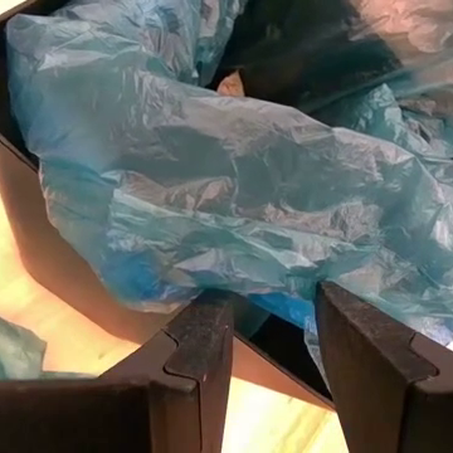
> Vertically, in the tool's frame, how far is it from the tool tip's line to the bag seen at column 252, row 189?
Up: 1.1 inches
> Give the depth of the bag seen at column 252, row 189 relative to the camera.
About 4.5 inches
